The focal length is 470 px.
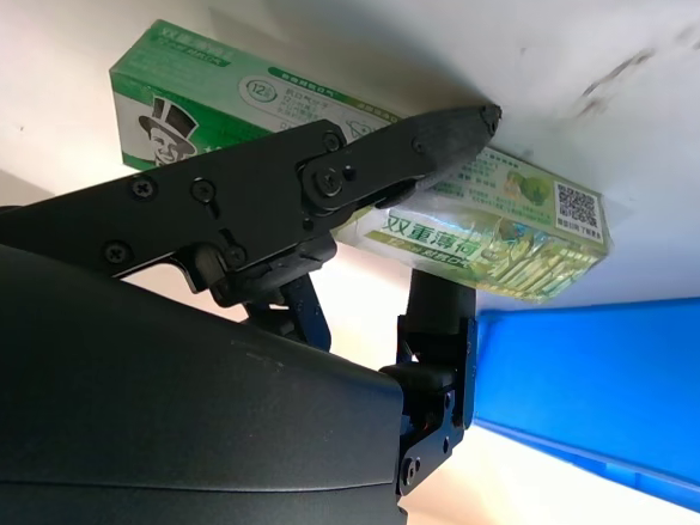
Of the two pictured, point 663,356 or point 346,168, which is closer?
point 346,168

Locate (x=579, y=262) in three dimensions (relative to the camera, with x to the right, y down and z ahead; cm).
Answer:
(6.0, 0.0, 12.0)

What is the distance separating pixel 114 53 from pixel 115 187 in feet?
0.421

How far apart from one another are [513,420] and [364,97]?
176 mm

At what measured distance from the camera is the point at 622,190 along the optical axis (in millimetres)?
134

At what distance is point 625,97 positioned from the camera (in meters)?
0.105

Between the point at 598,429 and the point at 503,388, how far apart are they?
72mm

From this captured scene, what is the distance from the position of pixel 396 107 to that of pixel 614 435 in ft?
0.480

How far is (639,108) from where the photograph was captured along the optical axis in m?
0.106

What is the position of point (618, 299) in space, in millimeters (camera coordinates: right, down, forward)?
(118, 16, 201)

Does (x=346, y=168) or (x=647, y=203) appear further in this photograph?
(x=647, y=203)

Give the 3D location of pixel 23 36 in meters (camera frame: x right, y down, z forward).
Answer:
(-0.128, -0.089, 0.189)

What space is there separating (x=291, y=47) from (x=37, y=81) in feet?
0.515

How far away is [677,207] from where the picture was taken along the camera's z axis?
13.2cm

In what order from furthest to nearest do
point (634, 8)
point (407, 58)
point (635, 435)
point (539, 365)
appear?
point (539, 365) → point (635, 435) → point (407, 58) → point (634, 8)

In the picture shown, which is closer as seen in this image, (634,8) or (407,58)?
(634,8)

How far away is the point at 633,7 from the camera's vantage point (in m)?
0.087

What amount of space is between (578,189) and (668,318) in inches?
3.37

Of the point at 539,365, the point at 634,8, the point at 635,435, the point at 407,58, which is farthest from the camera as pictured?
the point at 539,365

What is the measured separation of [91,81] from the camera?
0.201 metres

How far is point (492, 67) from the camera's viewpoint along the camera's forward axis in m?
0.112

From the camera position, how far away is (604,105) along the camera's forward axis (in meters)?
0.109

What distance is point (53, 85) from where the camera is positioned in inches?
8.59
